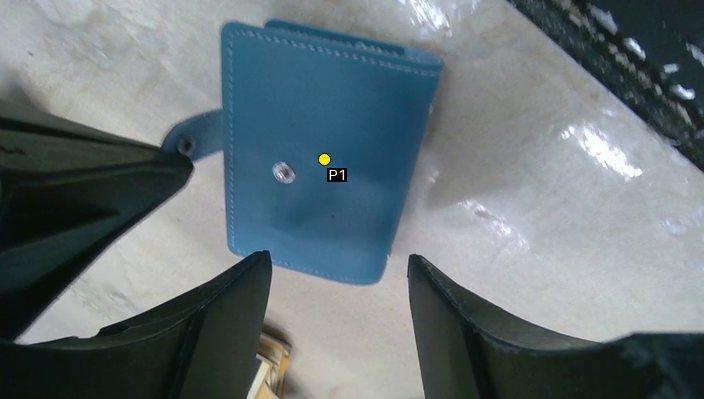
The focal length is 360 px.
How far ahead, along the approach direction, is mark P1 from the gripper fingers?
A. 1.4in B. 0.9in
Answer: B
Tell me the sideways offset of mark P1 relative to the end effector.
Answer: 0.2in left.
